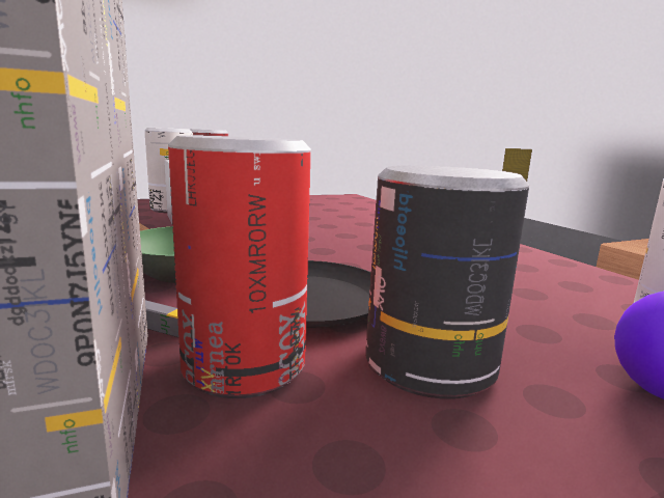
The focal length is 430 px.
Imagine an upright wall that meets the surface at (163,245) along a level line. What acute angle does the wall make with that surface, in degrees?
38
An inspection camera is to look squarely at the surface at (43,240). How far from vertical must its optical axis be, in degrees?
90
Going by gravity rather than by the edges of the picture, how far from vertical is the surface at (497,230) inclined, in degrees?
0
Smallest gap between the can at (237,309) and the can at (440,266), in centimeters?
3.5
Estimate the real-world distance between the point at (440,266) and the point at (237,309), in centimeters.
9.3
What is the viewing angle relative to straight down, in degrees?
75
